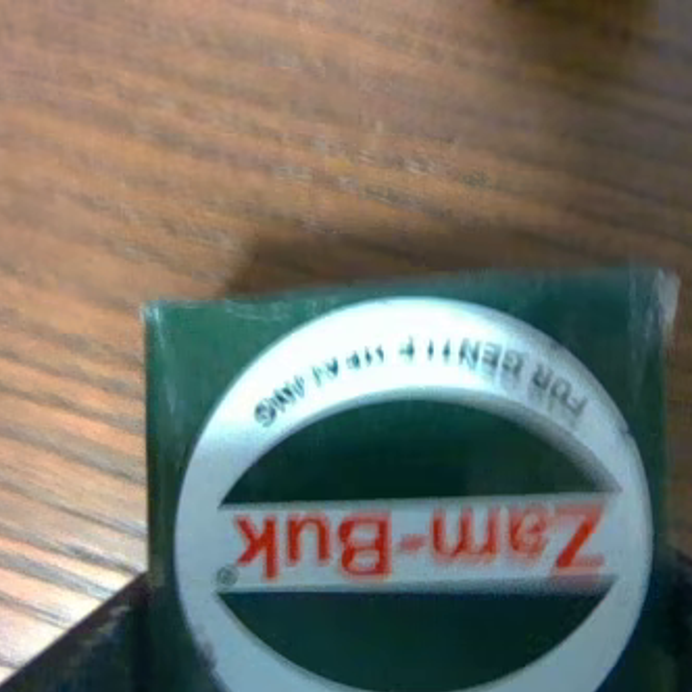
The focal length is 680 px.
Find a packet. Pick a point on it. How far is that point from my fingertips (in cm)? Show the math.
Where the fingertips would meet: at (384, 620), depth ≈ 9.5 cm
Packet: at (413, 559), depth ≈ 7.4 cm
Ahead = object depth − fingertip depth = 7.4 − 9.5 = -2.1 cm
Right of the fingertips ≈ 0.3 cm
Down from the fingertips ≈ -1.4 cm
Straight-line distance = √(ahead² + right² + down²) = √((-2.1)² + 0.3² + (-1.4)²) = 2.5 cm
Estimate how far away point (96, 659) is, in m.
0.069
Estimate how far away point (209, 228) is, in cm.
10.6
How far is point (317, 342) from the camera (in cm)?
7.6
